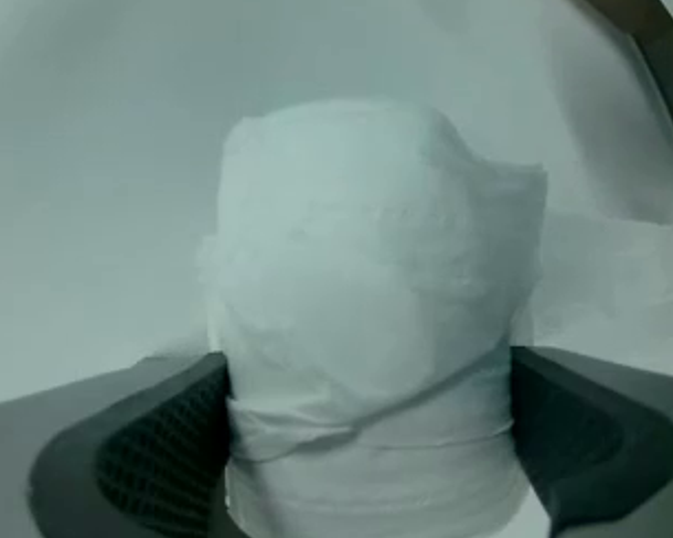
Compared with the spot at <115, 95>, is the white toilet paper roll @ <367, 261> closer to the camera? Yes
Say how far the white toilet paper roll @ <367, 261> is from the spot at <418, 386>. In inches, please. Measured in 3D, the distance from the white toilet paper roll @ <367, 261> to the spot at <418, 386> is 1.1 inches.
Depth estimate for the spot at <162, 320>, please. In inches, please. Measured from the camera, the spot at <162, 320> is 6.9 inches away.
